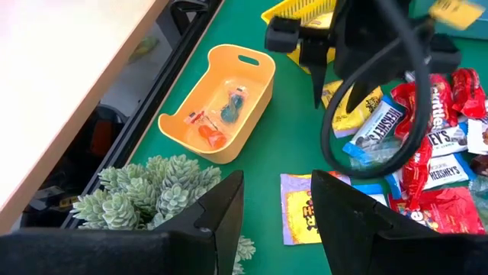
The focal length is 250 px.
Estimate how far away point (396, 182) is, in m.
0.264
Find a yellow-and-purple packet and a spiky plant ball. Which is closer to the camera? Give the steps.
Yellow-and-purple packet: pixel (300, 221), depth ≈ 27.0 cm
Spiky plant ball: pixel (152, 190), depth ≈ 18.3 cm
Depths: 18.3 < 27.0
Closer: spiky plant ball
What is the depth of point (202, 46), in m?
0.439
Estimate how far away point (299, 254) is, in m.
0.262
